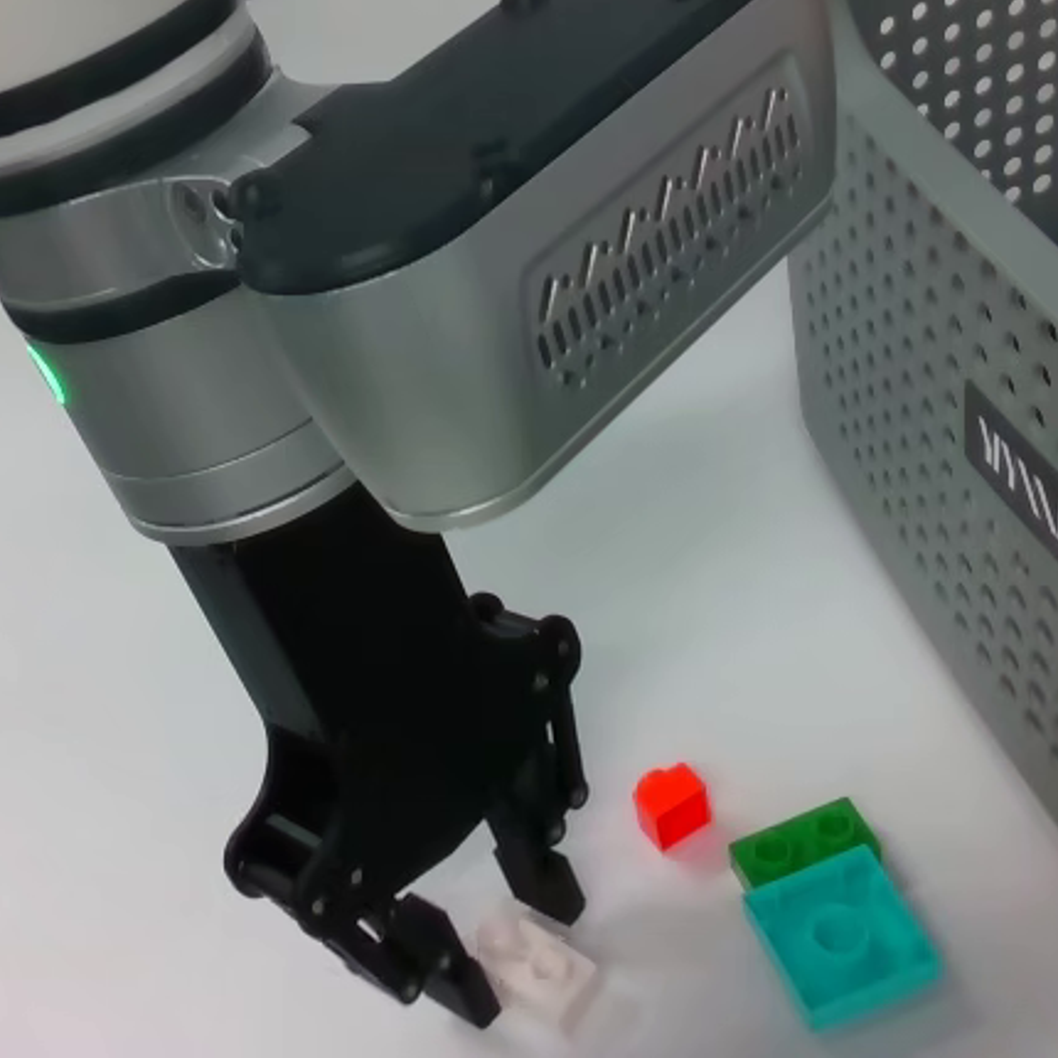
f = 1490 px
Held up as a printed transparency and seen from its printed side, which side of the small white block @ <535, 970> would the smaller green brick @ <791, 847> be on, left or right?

Right.

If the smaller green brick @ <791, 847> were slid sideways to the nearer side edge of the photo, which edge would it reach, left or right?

Right.

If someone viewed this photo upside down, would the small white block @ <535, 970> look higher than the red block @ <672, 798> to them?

Yes.

